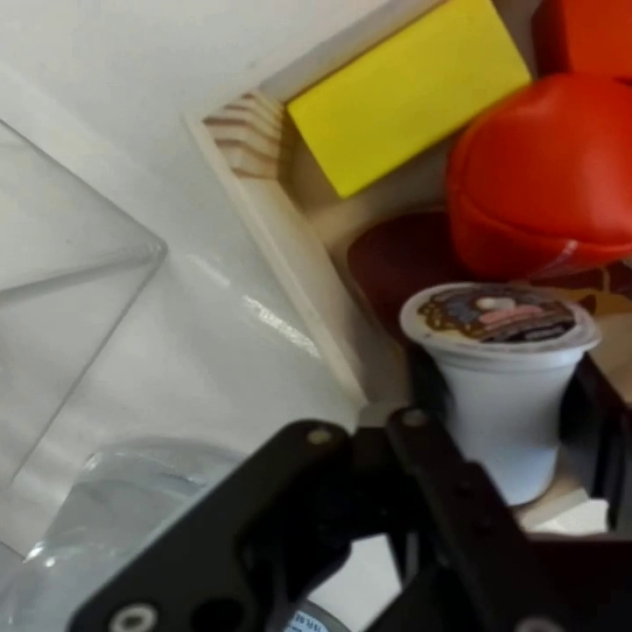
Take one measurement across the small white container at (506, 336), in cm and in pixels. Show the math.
Actual span ≈ 3.7 cm
Edge pixels: (449, 408), (599, 339)
Span in the image = √((599 − 449)² + (408 − 339)²) = 165 px
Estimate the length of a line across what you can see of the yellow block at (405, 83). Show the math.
Actual span ≈ 2.9 cm
Edge pixels: (380, 44), (440, 138)
Span in the image = √((440 − 380)² + (138 − 44)²) = 112 px
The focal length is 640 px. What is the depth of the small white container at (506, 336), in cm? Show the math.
Depth = focal length × actual span ÷ span in the image = 640 × 3.7 ÷ 165 = 14.4 cm
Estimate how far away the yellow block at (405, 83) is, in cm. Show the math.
Depth = focal length × actual span ÷ span in the image = 640 × 2.9 ÷ 112 = 16.6 cm
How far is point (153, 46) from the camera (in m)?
0.20
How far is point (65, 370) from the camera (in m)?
0.23
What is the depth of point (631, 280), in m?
0.20
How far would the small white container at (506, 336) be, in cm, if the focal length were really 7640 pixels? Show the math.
Depth = focal length × actual span ÷ span in the image = 7640 × 3.7 ÷ 165 = 171.3 cm
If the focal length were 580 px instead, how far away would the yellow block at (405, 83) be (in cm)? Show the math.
Depth = focal length × actual span ÷ span in the image = 580 × 2.9 ÷ 112 = 15.0 cm
